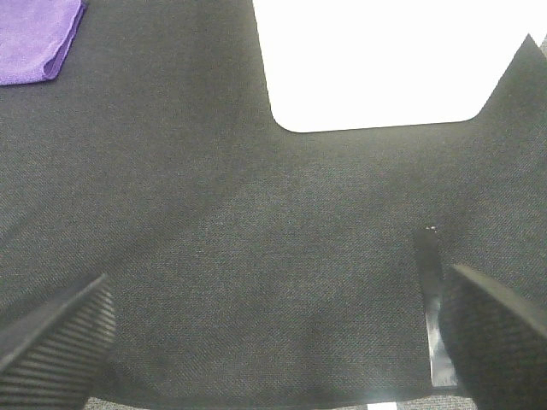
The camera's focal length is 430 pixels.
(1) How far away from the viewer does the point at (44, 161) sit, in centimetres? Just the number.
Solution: 41.1
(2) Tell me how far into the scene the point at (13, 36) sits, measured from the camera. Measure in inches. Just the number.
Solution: 21.2
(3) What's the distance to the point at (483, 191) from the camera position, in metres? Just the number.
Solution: 0.382
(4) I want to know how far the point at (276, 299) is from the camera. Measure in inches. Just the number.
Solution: 12.8
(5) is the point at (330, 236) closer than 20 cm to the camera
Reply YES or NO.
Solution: NO
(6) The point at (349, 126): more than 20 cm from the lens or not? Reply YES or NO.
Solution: YES
